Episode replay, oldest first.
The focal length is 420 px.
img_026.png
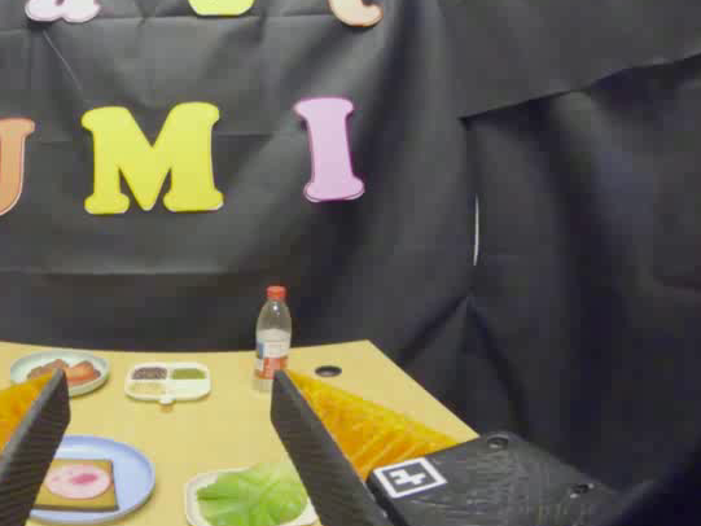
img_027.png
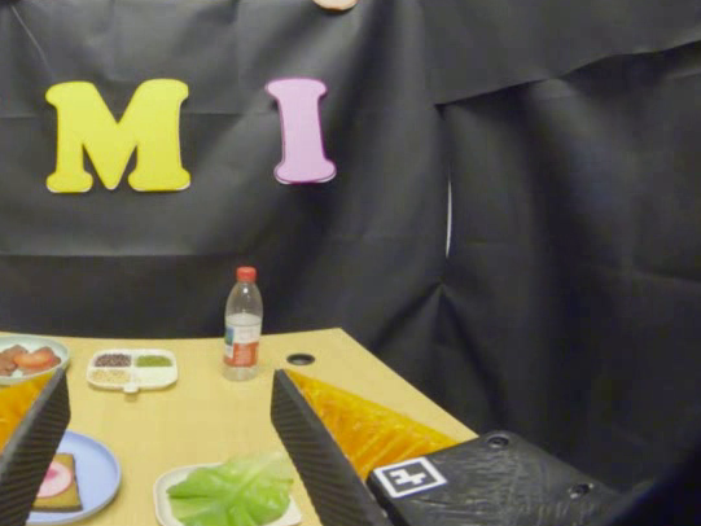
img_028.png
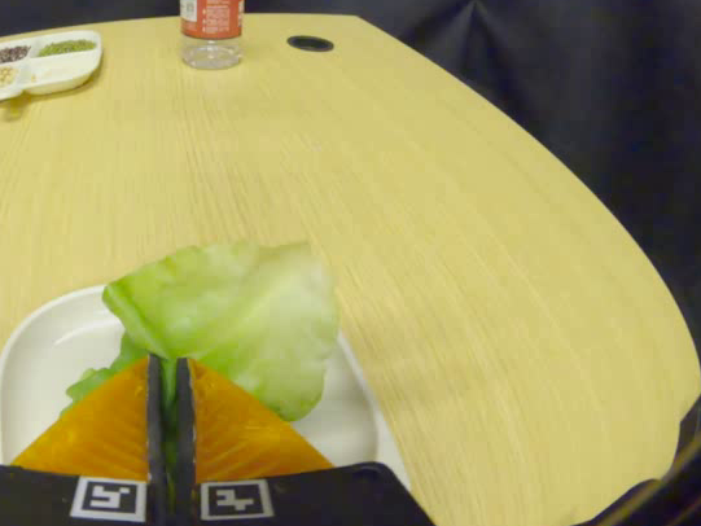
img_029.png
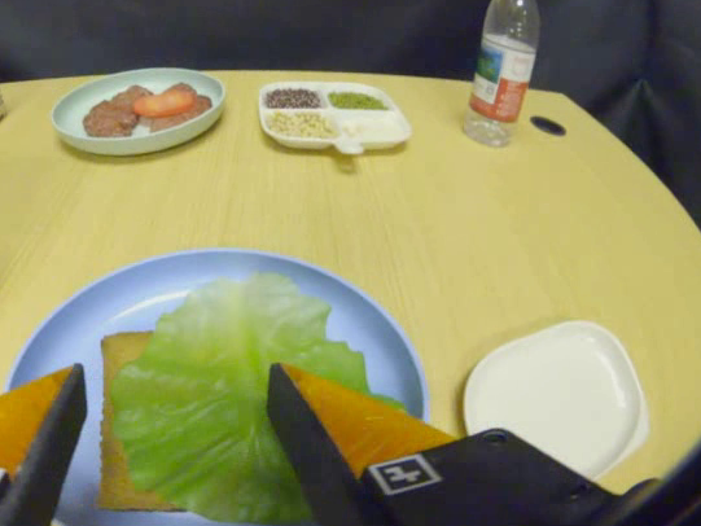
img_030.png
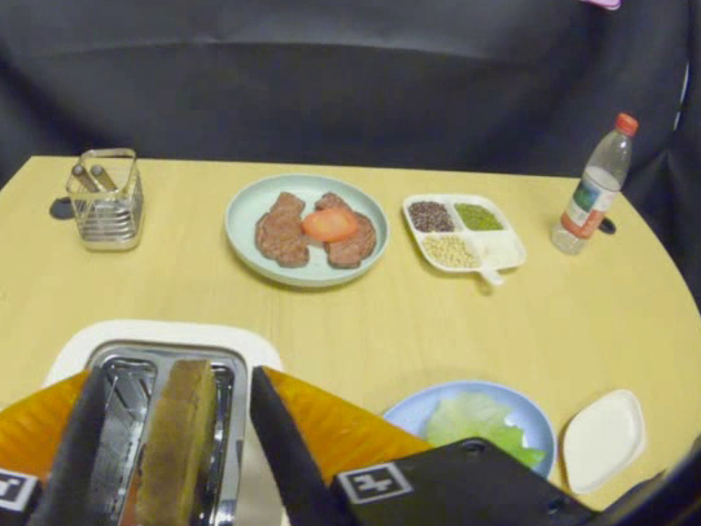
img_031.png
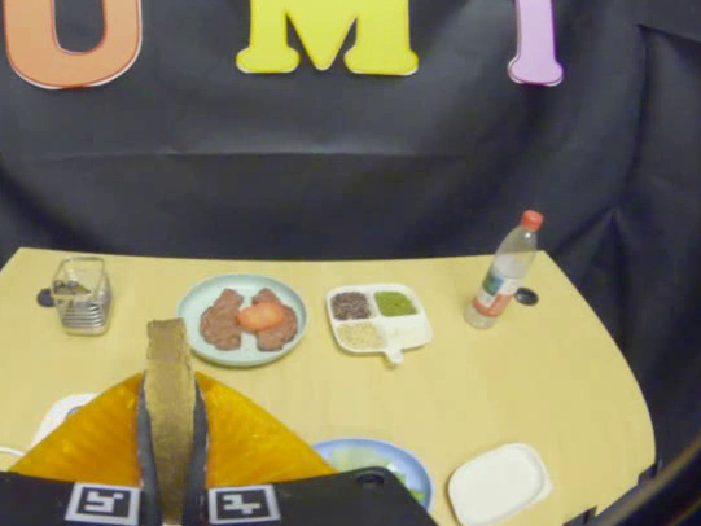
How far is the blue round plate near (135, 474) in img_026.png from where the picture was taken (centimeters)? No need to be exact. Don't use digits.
Forty-two centimetres.

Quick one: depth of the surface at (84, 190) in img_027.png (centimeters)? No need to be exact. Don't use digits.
Eighty-two centimetres.

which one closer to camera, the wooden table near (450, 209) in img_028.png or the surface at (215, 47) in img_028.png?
The wooden table near (450, 209) in img_028.png.

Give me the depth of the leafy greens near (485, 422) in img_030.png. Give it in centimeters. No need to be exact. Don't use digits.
Thirty-four centimetres.

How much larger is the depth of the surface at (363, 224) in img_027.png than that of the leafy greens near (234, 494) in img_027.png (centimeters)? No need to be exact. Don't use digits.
Seventy-eight centimetres.

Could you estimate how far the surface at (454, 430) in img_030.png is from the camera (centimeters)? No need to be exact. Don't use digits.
Thirty-three centimetres.

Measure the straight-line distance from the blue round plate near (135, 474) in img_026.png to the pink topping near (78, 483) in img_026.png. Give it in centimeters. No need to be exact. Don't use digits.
Eight centimetres.

